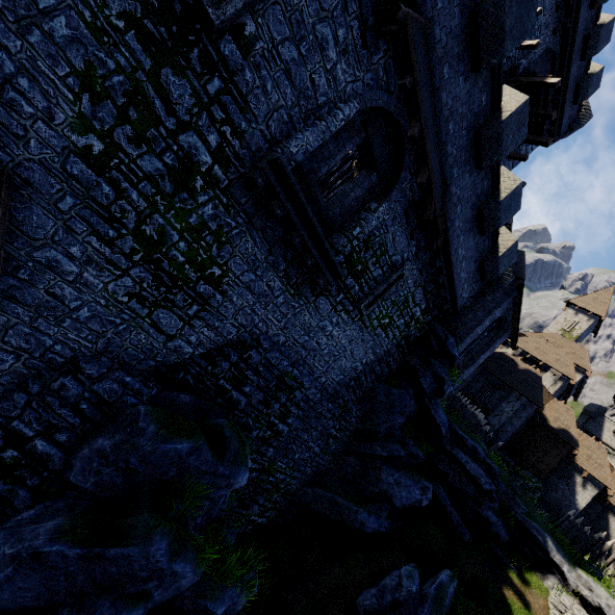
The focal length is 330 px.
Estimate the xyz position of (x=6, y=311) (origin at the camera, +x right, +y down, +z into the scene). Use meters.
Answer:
(-5.85, 0.09, 6.47)

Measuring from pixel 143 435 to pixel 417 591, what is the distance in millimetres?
12871

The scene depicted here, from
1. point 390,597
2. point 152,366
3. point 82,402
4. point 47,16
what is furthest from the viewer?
point 390,597

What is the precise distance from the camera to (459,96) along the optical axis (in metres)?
9.38

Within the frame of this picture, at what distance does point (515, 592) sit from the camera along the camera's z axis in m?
17.3

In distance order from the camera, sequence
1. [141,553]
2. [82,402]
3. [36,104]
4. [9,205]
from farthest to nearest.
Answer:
[82,402] → [141,553] → [9,205] → [36,104]

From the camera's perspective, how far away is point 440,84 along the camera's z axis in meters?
8.85

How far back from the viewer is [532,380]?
26.8 metres

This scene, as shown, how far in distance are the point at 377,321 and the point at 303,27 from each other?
9.53 metres

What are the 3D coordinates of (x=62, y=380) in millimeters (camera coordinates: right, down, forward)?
(-5551, 1664, 7501)

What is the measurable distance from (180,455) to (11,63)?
7.62 metres

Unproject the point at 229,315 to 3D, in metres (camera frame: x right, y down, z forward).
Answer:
(-2.21, 0.25, 9.40)

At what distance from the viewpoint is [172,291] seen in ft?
26.6

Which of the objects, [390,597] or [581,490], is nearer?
[390,597]

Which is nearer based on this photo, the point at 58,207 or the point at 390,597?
the point at 58,207

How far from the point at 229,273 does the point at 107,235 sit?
285 cm

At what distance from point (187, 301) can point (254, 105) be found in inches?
185

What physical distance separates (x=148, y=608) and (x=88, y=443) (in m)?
3.78

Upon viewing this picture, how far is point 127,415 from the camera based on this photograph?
7.59 metres

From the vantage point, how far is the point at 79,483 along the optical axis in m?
6.79

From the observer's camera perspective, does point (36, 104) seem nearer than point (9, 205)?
Yes

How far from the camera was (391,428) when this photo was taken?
16.5 meters

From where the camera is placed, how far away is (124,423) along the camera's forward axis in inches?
291
